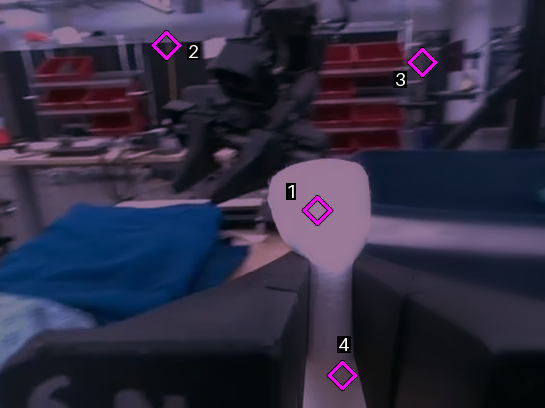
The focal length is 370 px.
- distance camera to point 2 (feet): 12
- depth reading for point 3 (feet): 11
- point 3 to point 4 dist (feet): 13
